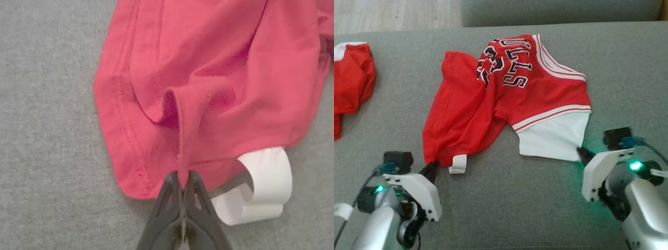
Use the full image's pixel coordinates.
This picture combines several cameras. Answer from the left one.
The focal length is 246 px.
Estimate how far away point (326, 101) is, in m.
0.17
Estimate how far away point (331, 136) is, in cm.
15.8
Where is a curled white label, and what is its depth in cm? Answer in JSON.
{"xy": [262, 186], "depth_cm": 11.0}
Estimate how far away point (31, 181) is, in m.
0.12
